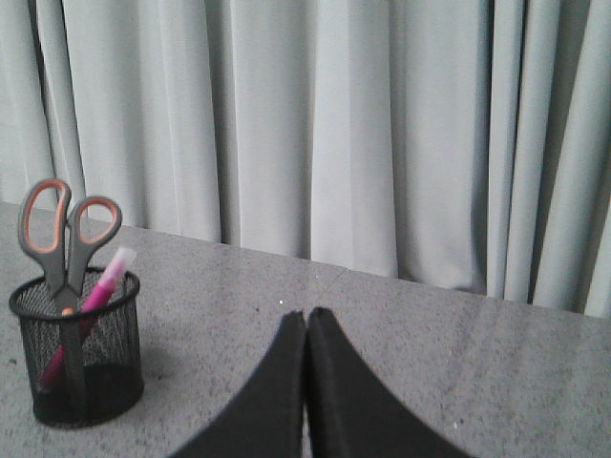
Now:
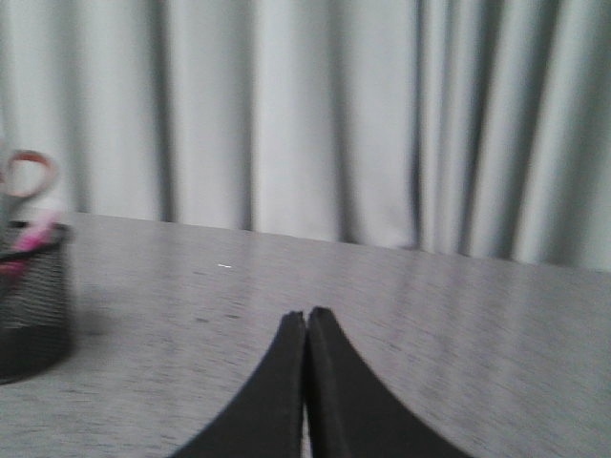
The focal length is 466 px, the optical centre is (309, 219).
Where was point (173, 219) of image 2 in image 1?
[229, 241]
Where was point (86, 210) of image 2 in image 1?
[146, 226]
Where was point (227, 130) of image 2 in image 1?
[288, 158]
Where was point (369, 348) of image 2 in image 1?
[434, 417]
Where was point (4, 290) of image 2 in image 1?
[80, 340]
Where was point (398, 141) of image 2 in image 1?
[464, 179]
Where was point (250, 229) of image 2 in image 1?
[304, 256]
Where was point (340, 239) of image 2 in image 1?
[396, 275]
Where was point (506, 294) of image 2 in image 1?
[578, 357]
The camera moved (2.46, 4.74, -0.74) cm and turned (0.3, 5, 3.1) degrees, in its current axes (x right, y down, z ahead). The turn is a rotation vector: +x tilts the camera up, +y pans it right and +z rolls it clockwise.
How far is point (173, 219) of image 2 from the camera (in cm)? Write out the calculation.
Same point in image 1: (229, 241)
Lens distortion: small
Without the rotation = (229, 241) rotated by (-0.3, -5, -3.1) degrees = (188, 249)
Parallax in y = 249 − 219 = 30 px
Pixels from centre = 249 − 219 = 30 px
Depth = (focal length × move down − pixels from centre × move ahead) ÷ parallax = (466 × 4.74 − 30 × (-0.74)) ÷ 30 = (2208.84 − (-22.2)) ÷ 30 = 2231.04 ÷ 30 = 74.4 cm
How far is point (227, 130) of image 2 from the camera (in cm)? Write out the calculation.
Same point in image 1: (288, 158)
Lens distortion: small
Without the rotation = (288, 158) rotated by (-0.3, -5, -3.1) degrees = (244, 162)
Parallax in y = 162 − 130 = 32 px
Pixels from centre = 162 − 219 = -57 px
Depth = (focal length × move down − pixels from centre × move ahead) ÷ parallax = (466 × 4.74 − (-57) × (-0.74)) ÷ 32 = (2208.84 − 42.18) ÷ 32 = 2166.66 ÷ 32 = 67.7 cm
